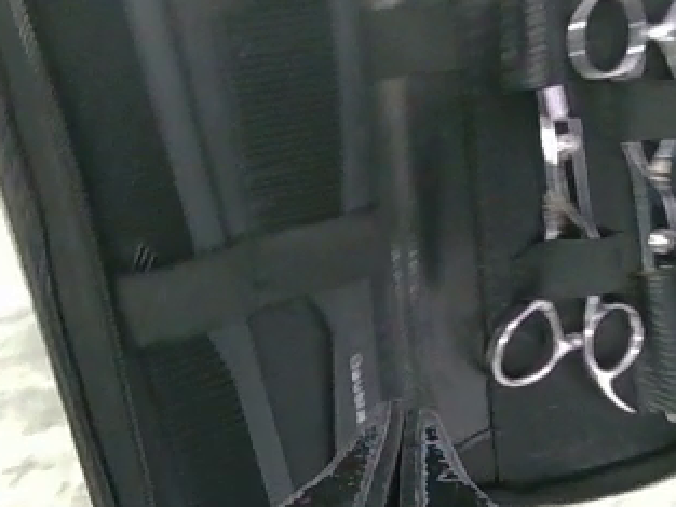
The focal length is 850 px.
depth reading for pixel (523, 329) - 11in
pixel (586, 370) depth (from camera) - 11in
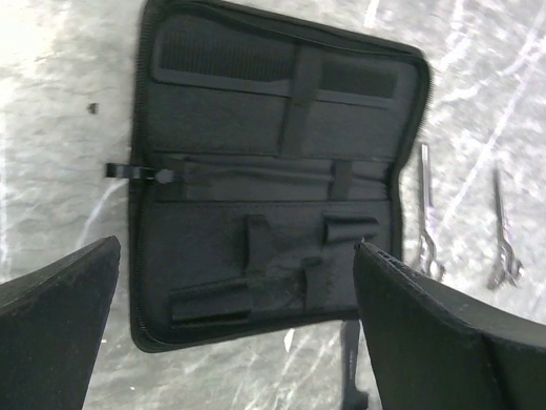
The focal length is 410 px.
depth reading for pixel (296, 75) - 11in
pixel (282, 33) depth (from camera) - 10in
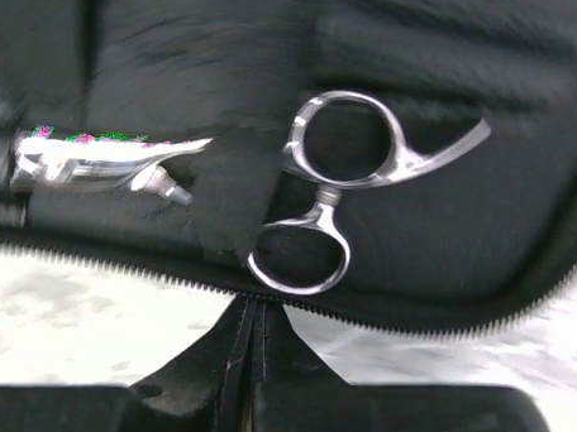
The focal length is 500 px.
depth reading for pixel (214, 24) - 5in
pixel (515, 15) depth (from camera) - 5in
